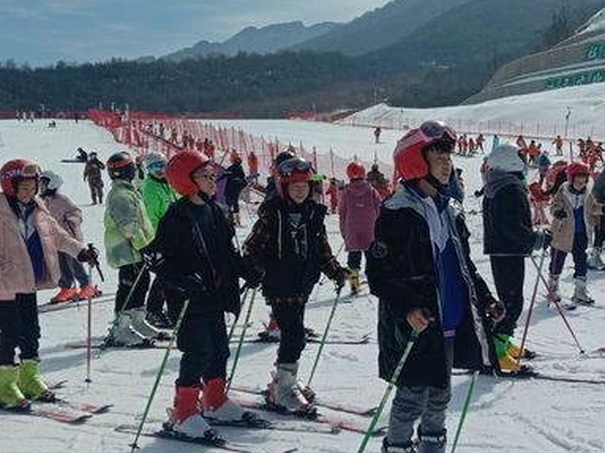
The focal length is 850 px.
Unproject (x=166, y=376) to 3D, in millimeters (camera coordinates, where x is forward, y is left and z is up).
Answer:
(7714, 1184, -1330)

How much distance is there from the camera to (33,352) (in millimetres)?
6870

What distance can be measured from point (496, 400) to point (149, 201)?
4.42 meters

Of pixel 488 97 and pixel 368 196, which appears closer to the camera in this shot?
pixel 368 196

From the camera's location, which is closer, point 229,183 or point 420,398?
point 420,398

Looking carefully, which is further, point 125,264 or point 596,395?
point 125,264

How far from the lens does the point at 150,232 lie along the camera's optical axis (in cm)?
901

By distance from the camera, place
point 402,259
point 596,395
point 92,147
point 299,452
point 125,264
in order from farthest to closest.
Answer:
point 92,147 → point 125,264 → point 596,395 → point 299,452 → point 402,259

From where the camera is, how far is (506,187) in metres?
7.26

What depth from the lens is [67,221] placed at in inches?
415

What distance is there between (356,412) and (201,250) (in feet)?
5.70

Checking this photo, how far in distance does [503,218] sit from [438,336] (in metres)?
3.23

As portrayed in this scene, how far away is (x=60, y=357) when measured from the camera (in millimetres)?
8782

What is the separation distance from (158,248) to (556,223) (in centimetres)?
586

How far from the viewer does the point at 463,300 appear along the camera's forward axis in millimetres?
4268

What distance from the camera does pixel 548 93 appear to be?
197 feet

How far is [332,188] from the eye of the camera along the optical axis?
21151mm

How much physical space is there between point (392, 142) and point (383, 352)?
133 feet

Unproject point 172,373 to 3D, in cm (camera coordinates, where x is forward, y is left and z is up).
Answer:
(782, 115, -132)

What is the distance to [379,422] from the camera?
5917mm

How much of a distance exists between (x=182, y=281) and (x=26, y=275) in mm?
1607

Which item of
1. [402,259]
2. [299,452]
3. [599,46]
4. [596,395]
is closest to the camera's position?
[402,259]

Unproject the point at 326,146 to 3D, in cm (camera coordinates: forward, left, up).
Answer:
(4237, -122, 398)
